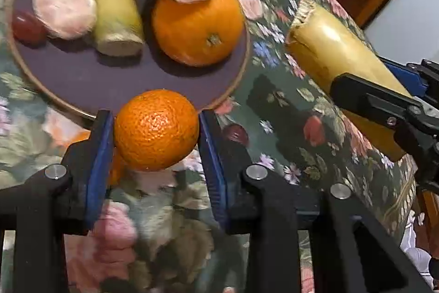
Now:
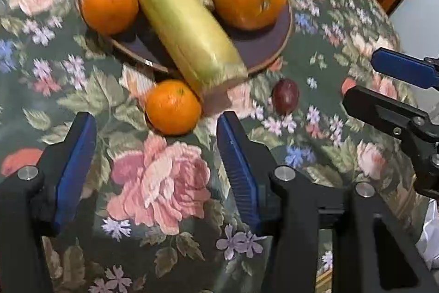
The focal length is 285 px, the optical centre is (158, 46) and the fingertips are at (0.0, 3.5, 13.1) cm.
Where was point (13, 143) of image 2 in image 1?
out of view
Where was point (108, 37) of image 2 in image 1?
[33, 77]
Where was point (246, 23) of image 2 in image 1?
[192, 60]
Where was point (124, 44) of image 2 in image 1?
[48, 85]
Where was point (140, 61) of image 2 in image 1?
[64, 105]
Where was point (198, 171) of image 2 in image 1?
[121, 231]
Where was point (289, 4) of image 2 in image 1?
[248, 32]
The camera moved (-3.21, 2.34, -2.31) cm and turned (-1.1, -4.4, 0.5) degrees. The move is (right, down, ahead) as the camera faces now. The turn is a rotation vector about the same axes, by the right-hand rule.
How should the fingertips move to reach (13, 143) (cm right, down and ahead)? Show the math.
In image 1: out of view, so can't triangulate
Depth by eye ≈ 14.6 cm
Right of the camera ≈ -8.6 cm
Down from the camera ≈ 5.8 cm
Offset = (right, down, depth) - fingertips = (-8.6, 5.8, 14.6) - (0.0, 3.5, 13.1) = (-8.6, 2.3, 1.5) cm
Would closing now pinch that exact spot? no
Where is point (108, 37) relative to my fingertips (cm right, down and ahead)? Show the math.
In image 1: (33, 77)
Lens distortion: too large to triangulate
Depth by eye ≈ 19.3 cm
Right of the camera = (x - centre x) · depth / focal length = (108 - 158) · 19.3 / 285 = -3.4 cm
Down from the camera = (y - centre y) · depth / focal length = (37 - 46) · 19.3 / 285 = -0.6 cm
Offset = (right, down, depth) - fingertips = (-3.4, -0.6, 19.3) - (0.0, 3.5, 13.1) = (-3.4, -4.1, 6.2) cm
Would closing now pinch that exact spot? no
